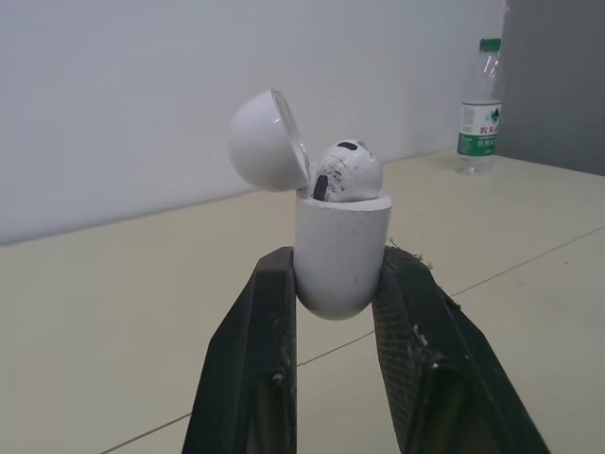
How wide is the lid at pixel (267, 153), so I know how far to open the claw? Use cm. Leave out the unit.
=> 1.5
